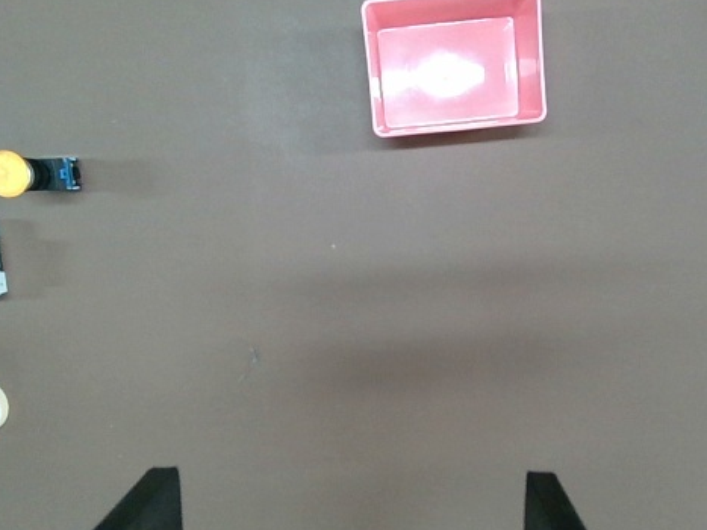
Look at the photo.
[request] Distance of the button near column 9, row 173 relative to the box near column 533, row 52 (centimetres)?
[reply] 45.3 cm
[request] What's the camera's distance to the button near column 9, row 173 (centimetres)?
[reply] 50.9 cm
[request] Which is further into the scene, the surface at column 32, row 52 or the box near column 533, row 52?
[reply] The surface at column 32, row 52
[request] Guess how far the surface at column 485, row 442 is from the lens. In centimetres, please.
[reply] 59.7 cm
